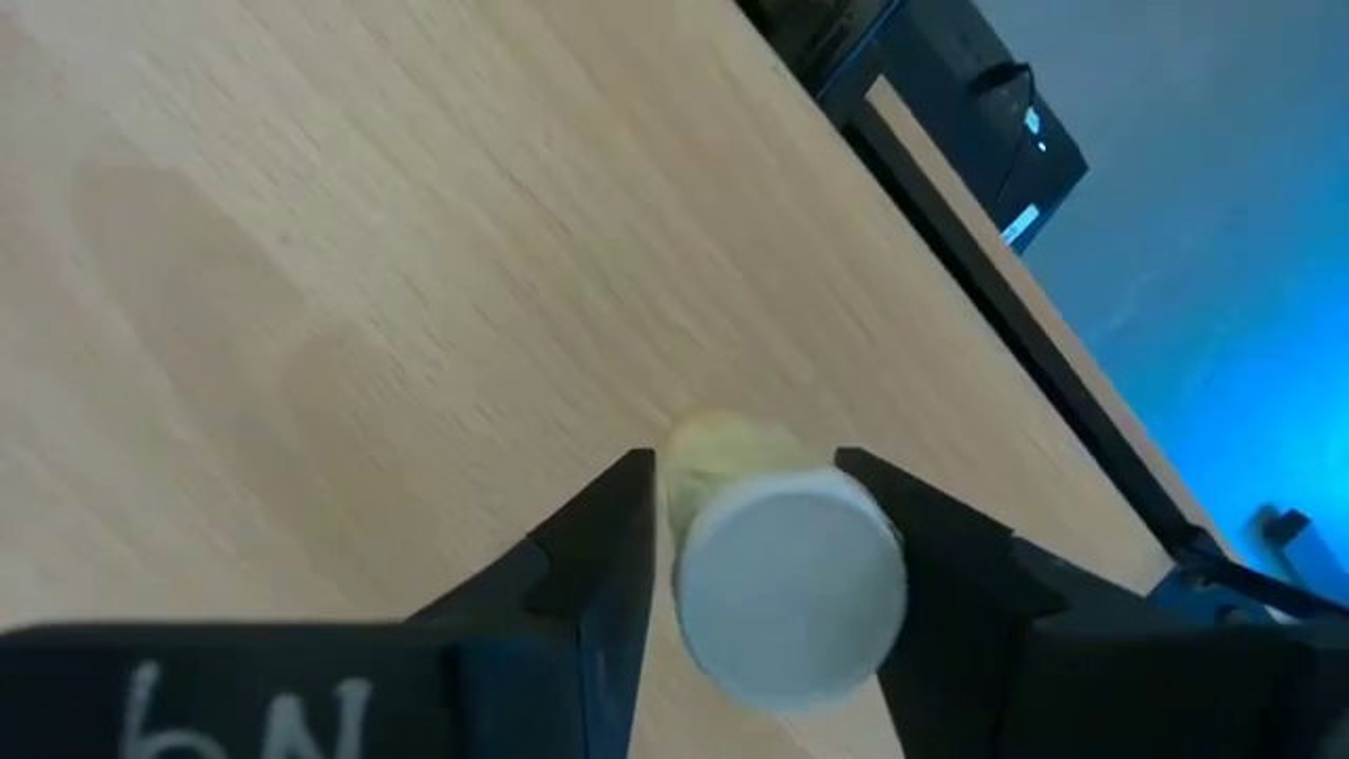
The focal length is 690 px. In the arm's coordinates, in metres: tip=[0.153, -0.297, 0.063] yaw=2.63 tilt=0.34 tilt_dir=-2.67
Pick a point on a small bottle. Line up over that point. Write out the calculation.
Small bottle: pixel (778, 568)
Going straight down, the gripper lands at: (738, 494)
Offset right in the picture ≈ -0.006 m (measured parallel to the ground, though from here the point appears right of the landing spot)
Offset up in the picture ≈ 0.000 m
Picture right, in the arm's axes = (cos(yaw), sin(yaw)) = (cos(2.63), sin(2.63)) = (-0.872, 0.490)
Picture up, in the arm's axes = (-sin(yaw), cos(yaw)) = (-0.490, -0.872)
Move = offset right · picture right + offset up · picture up = -0.006 · (-0.872, 0.490) + 0.000 · (-0.490, -0.872) = (0.005, -0.003) m
Target = tip + move = (0.153, -0.297) + (0.005, -0.003) = (0.158, -0.300) m
Distance to move = √(0.005² + (-0.003)²) = 0.006 m
Already lined up (within 0.02 m)? 0.006 < 0.02, so yes
